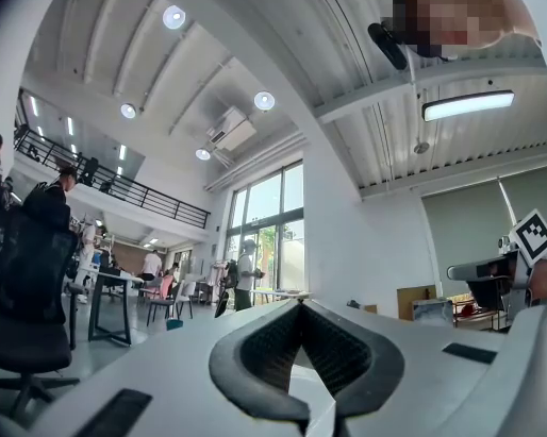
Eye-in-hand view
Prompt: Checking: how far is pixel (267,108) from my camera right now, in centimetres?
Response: 396.8 cm

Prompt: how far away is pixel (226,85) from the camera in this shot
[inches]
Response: 170.5 in

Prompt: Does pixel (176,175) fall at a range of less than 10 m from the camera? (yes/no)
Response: Yes

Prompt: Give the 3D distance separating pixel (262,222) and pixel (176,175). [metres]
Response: 4.453 m

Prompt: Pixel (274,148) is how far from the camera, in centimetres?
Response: 511.4 cm

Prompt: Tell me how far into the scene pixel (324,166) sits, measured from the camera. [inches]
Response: 155.0 in

